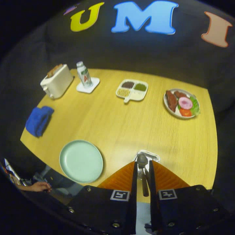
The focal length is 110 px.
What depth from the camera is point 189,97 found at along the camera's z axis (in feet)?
1.466

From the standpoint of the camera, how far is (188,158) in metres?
0.318

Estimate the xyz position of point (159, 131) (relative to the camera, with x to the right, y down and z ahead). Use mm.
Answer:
(174, 66, 413)

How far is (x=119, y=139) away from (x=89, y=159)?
15.7cm

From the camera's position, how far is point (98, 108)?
521 mm

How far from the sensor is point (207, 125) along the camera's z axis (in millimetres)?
373

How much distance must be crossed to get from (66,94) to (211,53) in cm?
85.5

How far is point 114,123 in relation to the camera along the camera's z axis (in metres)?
0.465

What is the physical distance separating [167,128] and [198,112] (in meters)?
0.178

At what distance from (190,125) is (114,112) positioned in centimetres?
36.2

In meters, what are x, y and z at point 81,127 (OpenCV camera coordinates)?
(-0.169, 0.051, 0.474)

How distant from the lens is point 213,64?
1.008 ft

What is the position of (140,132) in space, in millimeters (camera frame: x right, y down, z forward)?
(94, 73, 423)

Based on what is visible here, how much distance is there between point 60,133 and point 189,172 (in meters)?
0.599

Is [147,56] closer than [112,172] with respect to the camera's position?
No

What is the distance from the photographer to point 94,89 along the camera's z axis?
23.82 inches

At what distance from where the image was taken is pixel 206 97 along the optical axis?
460 millimetres

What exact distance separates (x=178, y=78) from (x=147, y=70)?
0.196 meters

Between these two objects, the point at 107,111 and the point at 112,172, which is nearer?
the point at 112,172

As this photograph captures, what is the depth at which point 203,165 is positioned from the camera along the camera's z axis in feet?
0.925
